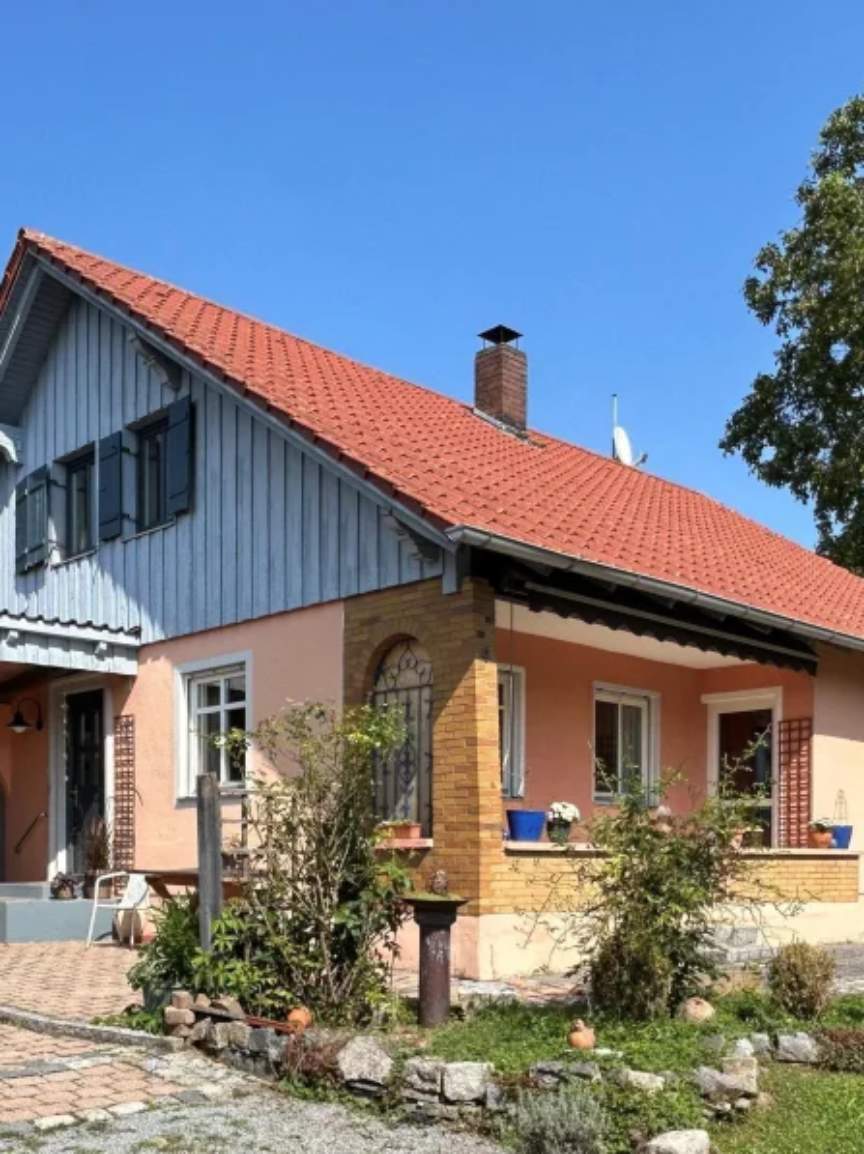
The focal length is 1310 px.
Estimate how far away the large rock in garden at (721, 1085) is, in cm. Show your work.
Edges: (692, 1080), (758, 1091)
Actual size ≈ 32.9 cm
Size in the image = √((758 − 692)² + (1091 − 1080)²) = 67 px
Distance from the camera = focal length × actual size / size in the image = 1310 × 32.9 / 67 = 643.3 cm
